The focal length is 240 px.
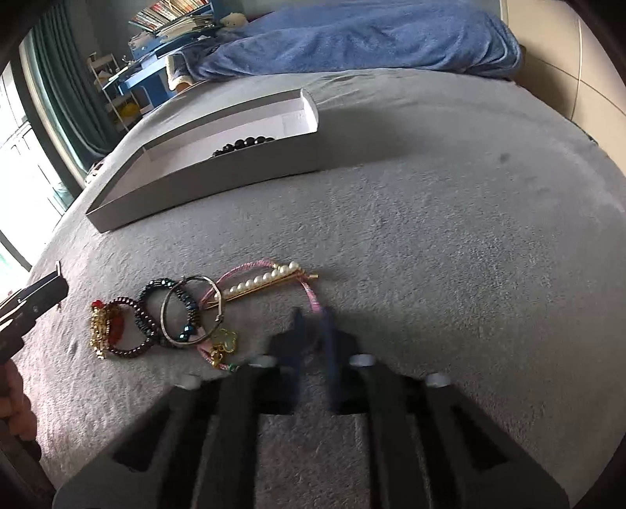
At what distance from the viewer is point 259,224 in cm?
17.2

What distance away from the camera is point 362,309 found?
0.394ft

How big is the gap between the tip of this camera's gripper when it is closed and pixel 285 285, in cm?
2.7

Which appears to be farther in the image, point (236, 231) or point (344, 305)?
point (236, 231)

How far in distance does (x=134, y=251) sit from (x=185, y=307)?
0.353ft

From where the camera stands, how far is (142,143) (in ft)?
1.420

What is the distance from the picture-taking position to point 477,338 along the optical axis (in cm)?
9.6

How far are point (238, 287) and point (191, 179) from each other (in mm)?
122

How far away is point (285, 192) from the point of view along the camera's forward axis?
0.191 meters

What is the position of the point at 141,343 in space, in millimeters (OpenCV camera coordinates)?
(-114, 59, 126)

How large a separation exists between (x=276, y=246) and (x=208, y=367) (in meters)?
0.087

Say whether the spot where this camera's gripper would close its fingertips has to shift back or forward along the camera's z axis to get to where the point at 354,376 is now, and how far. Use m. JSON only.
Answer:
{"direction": "back", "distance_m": 0.054}

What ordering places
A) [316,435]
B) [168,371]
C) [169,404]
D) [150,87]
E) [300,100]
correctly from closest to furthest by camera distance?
[169,404] → [316,435] → [168,371] → [300,100] → [150,87]

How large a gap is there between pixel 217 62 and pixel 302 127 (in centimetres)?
80.5

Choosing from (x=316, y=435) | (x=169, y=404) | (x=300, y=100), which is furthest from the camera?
(x=300, y=100)

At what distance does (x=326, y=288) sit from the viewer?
0.431 ft

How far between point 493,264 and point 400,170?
0.111 m

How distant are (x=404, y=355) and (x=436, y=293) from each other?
0.128ft

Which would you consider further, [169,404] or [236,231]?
[236,231]

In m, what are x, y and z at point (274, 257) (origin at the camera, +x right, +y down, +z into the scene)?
(-0.022, 0.000, 0.152)

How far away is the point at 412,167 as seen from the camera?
18.7cm

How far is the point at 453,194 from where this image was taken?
159 millimetres

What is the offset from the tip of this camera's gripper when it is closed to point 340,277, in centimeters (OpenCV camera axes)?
(1.6, -2.5, 0.5)

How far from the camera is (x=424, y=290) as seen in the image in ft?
0.391

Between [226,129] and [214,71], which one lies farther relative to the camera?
[214,71]

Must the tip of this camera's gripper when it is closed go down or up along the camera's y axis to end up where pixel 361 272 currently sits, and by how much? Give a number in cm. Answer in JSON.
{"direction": "up", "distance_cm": 2.8}

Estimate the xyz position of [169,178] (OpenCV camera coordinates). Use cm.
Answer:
(-12.9, -7.2, 18.5)
